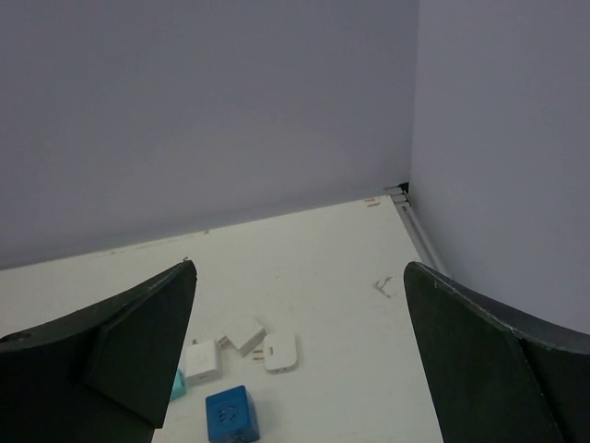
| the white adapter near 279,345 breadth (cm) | 5 |
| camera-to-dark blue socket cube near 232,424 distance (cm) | 48 |
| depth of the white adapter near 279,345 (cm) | 60 |
